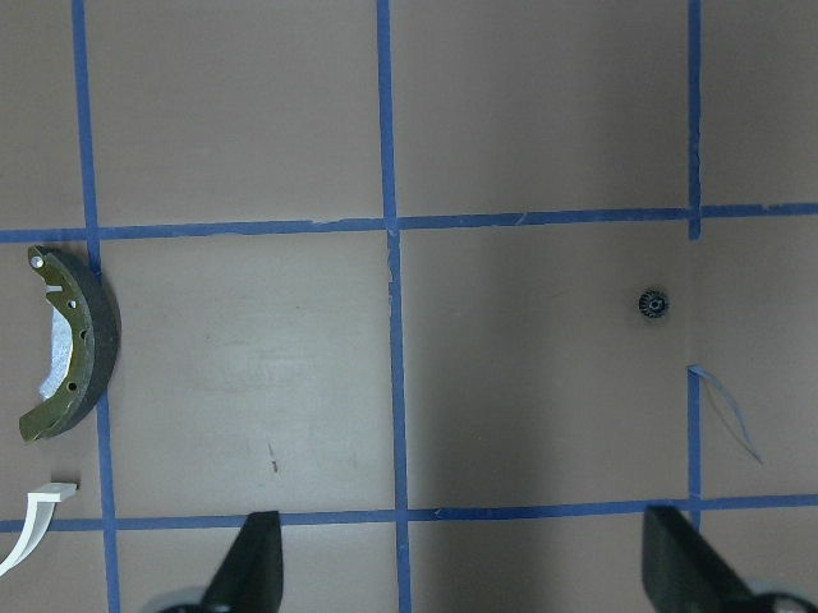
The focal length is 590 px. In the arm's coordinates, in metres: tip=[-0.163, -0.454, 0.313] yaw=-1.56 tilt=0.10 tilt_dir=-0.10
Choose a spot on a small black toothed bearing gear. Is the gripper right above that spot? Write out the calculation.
Small black toothed bearing gear: pixel (655, 303)
Going straight down, the gripper lands at: (426, 373)
Offset right in the image ~ 0.185 m
Offset up in the image ~ 0.054 m
Image right, in the arm's axes = (cos(yaw), sin(yaw)) = (cos(-1.56), sin(-1.56)) = (0.011, -1.000)
Image up, in the arm's axes = (-sin(yaw), cos(yaw)) = (1.000, 0.011)
Move = offset right * image right + offset up * image up = 0.185 * (0.011, -1.000) + 0.054 * (1.000, 0.011) = (0.056, -0.184) m
Goal = tip + move = (-0.163, -0.454) + (0.056, -0.184) = (-0.107, -0.638) m
Distance to move = sqrt(0.056**2 + (-0.184)**2) = 0.192 m
Lined up (within 0.02 m)? 0.192 >= 0.02, so no
